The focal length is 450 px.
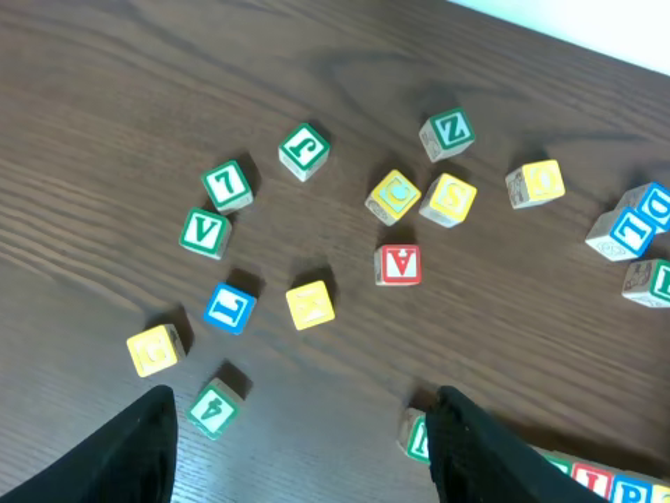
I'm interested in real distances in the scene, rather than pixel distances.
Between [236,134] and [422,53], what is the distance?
0.180m

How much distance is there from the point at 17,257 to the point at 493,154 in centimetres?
41.0

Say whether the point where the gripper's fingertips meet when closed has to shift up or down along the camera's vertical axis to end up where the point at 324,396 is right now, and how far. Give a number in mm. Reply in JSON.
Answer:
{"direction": "down", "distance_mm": 81}

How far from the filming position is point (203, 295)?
362 mm

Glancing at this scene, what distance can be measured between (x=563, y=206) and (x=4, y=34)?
510 mm

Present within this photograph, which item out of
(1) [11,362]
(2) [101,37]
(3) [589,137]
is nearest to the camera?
(1) [11,362]

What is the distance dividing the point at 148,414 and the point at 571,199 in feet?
1.343

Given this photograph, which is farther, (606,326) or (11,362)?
(606,326)

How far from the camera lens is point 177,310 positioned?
0.358 m

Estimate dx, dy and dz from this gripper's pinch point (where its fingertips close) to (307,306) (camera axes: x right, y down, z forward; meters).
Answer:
(-0.012, 0.007, 0.244)

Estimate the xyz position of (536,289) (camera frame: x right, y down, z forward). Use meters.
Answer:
(0.167, 0.032, 0.390)

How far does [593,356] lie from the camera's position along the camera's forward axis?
1.272 ft

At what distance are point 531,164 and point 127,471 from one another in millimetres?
407

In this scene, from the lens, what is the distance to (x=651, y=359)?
39.2 cm

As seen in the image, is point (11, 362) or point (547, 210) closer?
point (11, 362)

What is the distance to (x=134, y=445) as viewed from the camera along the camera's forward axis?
0.228ft

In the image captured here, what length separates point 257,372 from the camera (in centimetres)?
35.8

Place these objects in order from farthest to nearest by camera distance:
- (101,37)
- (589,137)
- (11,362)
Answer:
1. (589,137)
2. (101,37)
3. (11,362)

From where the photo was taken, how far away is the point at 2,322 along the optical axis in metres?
0.343

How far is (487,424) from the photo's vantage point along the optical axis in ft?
0.254

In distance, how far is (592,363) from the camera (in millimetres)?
387

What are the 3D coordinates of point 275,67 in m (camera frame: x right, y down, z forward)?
(-0.053, -0.161, 0.395)

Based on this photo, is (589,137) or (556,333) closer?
(556,333)

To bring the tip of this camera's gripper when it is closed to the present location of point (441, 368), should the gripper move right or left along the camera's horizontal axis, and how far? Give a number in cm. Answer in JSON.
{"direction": "right", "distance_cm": 9.4}

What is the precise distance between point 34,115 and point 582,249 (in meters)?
0.482

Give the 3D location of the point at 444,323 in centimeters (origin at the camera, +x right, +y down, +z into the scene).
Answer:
(8.8, 5.9, 37.9)

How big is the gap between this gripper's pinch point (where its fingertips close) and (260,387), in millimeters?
277
